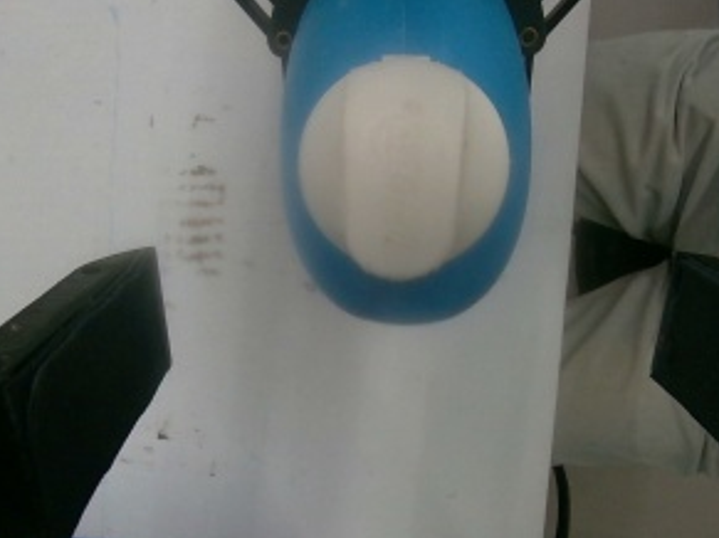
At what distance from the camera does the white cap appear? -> Around 73 millimeters
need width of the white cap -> Around 31 millimeters
